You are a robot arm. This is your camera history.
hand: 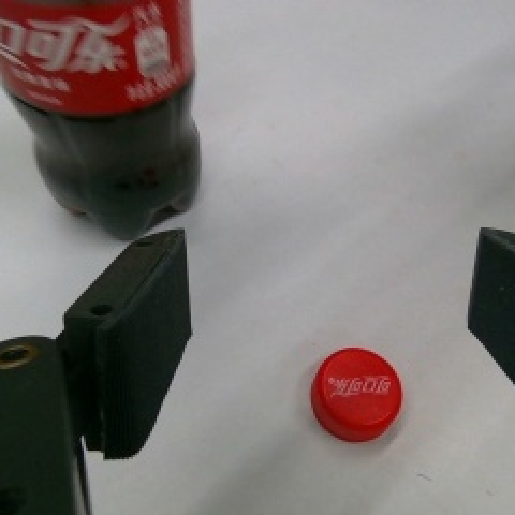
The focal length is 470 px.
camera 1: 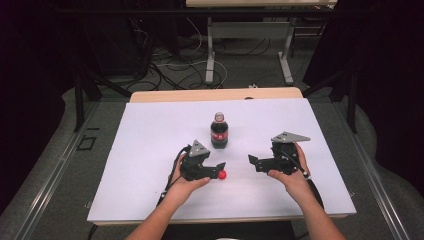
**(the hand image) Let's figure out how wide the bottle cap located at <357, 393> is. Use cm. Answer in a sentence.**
For the bottle cap located at <357, 393>, the width is 3.1 centimeters.

